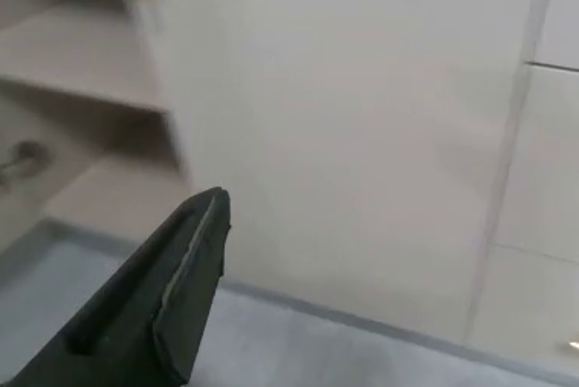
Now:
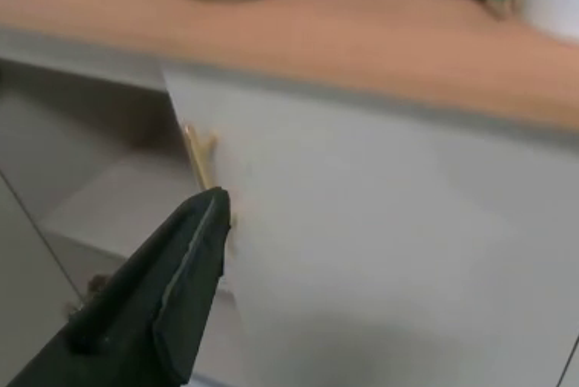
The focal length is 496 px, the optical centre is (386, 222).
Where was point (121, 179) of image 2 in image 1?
[45, 24]
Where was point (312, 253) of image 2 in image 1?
[235, 3]
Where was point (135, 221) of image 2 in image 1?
[57, 54]
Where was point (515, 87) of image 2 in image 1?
out of view
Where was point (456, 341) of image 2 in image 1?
[398, 106]
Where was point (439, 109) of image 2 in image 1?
out of view
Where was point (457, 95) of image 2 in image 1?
out of view
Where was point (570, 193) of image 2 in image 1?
out of view
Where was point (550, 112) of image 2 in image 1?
out of view
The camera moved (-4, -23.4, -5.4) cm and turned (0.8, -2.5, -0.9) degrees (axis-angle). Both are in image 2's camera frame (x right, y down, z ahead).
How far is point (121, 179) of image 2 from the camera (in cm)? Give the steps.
Match in image 1: (45, 24)
Lens distortion: too large to triangulate
Depth ≈ 84.0 cm
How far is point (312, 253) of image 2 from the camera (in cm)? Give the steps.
Match in image 1: (235, 3)
Lens distortion: small
Without the rotation = (235, 3) rotated by (-0.8, 2.5, 0.9) degrees = (263, 12)
Disparity in y = 12 - 253 = -241 px
Pixels from centre = 12 - 222 = -210 px
Depth = (focal length · move down - pixels from centre · move ahead) / disparity = (496 · (-23.4) - (-210) · (-5.4)) / (-241) = (-11606.4 - 1134) / (-241) = -12740.4 / (-241) = 52.9 cm
